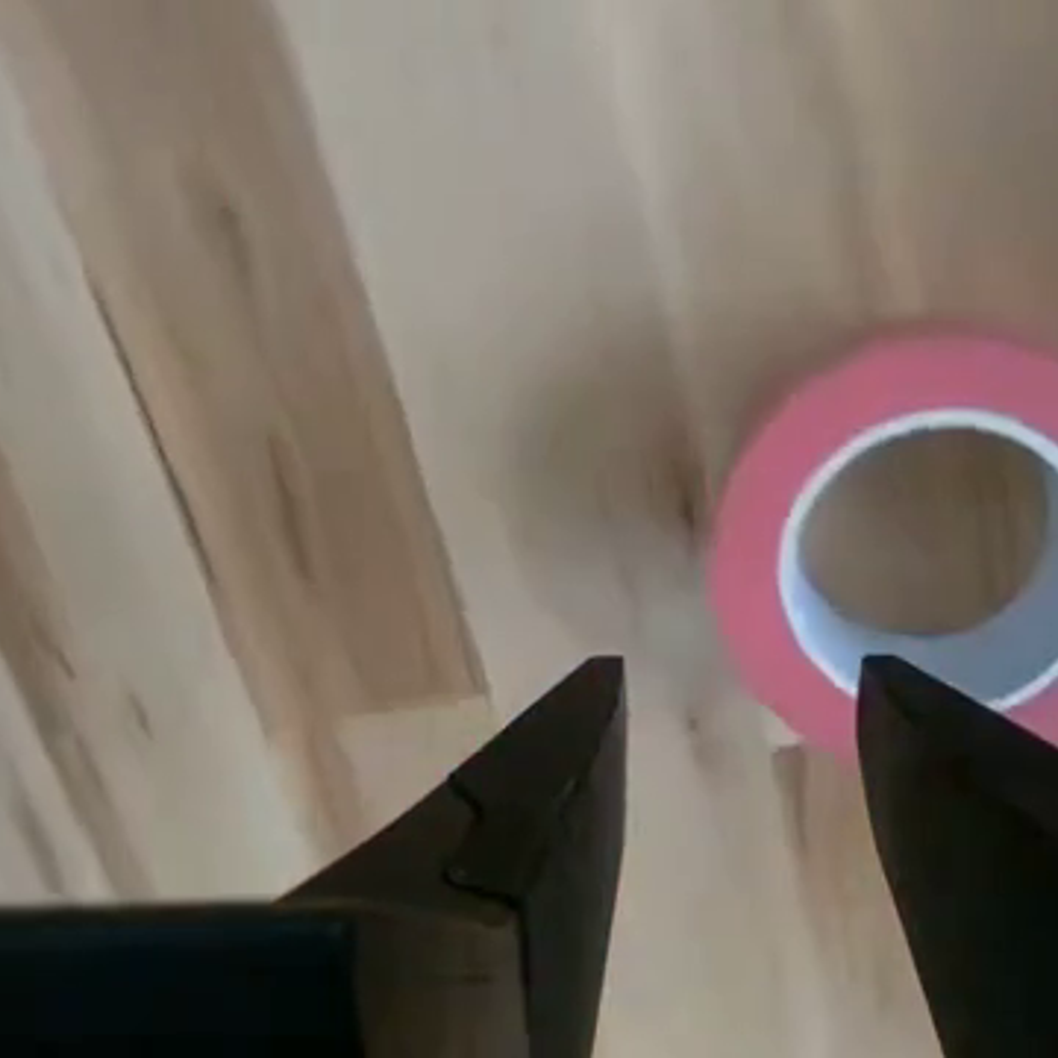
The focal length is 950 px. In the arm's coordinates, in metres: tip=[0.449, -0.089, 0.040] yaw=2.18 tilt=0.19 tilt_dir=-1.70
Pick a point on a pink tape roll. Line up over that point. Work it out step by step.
Pink tape roll: at (947, 551)
Where the gripper would land: (763, 630)
Offset right in the image ≈ 0.027 m
Offset up in the image ≈ 0.006 m
Image right, in the arm's axes = (cos(yaw), sin(yaw)) = (cos(2.18), sin(2.18)) = (-0.572, 0.820)
Image up, in the arm's axes = (-sin(yaw), cos(yaw)) = (-0.820, -0.572)
Move = offset right × image right + offset up × image up = 0.027 × (-0.572, 0.820) + 0.006 × (-0.820, -0.572) = (-0.020, 0.019) m
Target = tip + move = (0.449, -0.089) + (-0.020, 0.019) = (0.429, -0.070) m
Distance to move = √((-0.020)² + 0.019²) = 0.028 m
Lined up to begin with (within 0.02 m)? 0.028 ≥ 0.02, so no
